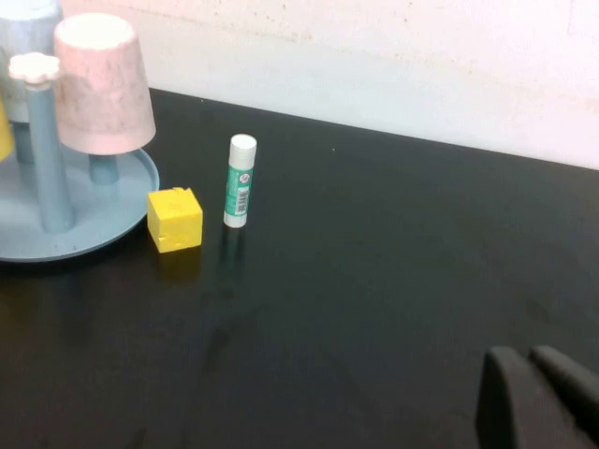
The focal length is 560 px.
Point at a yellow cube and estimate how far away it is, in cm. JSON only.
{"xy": [175, 215], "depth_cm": 36.8}
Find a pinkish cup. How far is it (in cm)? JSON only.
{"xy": [105, 116], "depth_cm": 35.5}
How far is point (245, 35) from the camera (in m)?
0.50
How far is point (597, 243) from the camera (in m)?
0.48
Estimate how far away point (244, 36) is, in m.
0.51
